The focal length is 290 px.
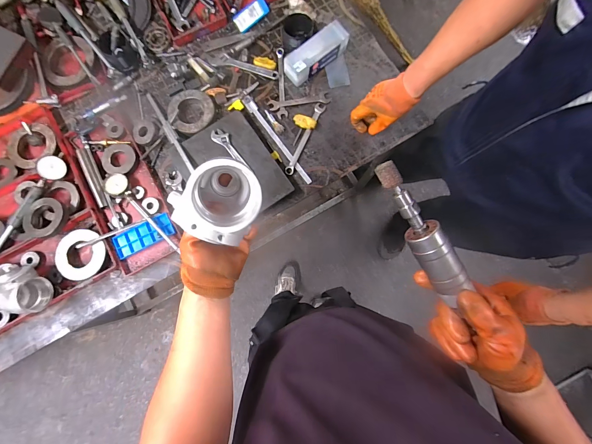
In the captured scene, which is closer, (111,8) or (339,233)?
(111,8)

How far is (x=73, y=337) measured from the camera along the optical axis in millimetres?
1482

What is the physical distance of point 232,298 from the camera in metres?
1.49

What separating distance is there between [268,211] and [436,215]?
0.92 metres

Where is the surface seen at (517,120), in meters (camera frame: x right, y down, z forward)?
(0.345, -0.159, 0.462)

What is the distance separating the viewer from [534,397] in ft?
1.05

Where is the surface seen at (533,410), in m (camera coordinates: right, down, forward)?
(0.259, 0.206, 0.322)

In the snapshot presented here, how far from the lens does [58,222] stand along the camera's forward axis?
0.67 meters

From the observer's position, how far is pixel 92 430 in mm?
1548

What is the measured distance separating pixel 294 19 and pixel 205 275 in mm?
711

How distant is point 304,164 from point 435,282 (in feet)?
1.53

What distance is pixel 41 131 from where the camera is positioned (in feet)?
2.35

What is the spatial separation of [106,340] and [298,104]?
5.173 feet

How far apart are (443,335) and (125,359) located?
1.74 m

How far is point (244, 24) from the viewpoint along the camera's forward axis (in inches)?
30.57

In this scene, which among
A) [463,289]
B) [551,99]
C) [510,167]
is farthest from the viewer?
[510,167]

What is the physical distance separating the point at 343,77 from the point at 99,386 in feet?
6.34

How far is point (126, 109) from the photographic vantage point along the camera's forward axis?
0.74 meters

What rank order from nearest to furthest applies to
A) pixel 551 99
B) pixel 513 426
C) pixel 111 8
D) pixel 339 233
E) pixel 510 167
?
pixel 513 426, pixel 551 99, pixel 510 167, pixel 111 8, pixel 339 233

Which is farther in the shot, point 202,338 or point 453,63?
point 453,63

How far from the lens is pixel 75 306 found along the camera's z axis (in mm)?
650

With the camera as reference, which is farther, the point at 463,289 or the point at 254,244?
the point at 254,244

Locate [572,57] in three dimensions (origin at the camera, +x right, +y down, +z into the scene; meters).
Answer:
(0.341, -0.203, 0.368)
